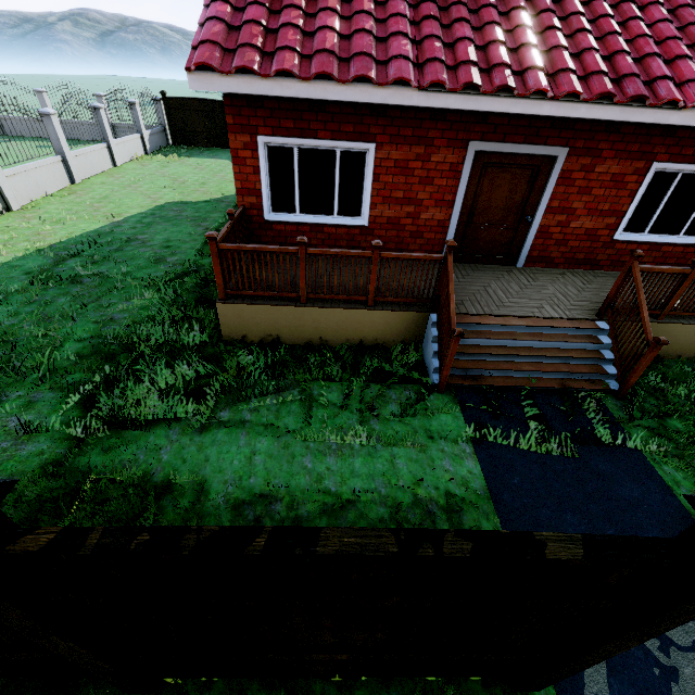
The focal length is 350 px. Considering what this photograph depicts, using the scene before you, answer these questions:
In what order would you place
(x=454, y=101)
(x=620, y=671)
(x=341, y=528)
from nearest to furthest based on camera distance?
1. (x=341, y=528)
2. (x=620, y=671)
3. (x=454, y=101)

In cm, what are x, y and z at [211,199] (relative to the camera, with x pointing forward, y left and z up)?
(1255, 492, 535)

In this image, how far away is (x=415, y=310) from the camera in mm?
5762

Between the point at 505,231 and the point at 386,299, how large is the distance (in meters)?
3.28

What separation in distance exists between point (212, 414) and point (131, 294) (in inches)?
151

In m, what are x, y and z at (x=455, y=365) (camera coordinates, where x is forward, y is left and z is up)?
(5.47, -1.70, -0.28)

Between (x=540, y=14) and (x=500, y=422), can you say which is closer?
(x=500, y=422)

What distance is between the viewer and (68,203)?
11.3m

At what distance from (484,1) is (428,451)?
7232 mm

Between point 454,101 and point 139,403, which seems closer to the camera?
point 139,403

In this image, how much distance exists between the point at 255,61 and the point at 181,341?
4.33m

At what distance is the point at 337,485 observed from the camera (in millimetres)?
4047

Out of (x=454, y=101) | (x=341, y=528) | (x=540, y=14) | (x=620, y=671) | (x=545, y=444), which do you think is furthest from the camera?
(x=540, y=14)

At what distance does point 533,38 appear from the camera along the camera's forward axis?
5.43m

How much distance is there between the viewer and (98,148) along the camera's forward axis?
14398 millimetres

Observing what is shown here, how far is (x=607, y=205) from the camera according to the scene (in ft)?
21.9

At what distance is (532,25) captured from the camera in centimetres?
570

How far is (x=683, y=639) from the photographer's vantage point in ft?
10.2

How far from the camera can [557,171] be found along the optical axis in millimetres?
6262

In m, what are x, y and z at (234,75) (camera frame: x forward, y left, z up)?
(4.92, 1.61, 3.85)

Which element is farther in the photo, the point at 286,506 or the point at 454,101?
the point at 454,101

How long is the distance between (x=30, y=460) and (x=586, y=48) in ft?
31.7

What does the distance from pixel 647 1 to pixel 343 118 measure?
5.73 metres
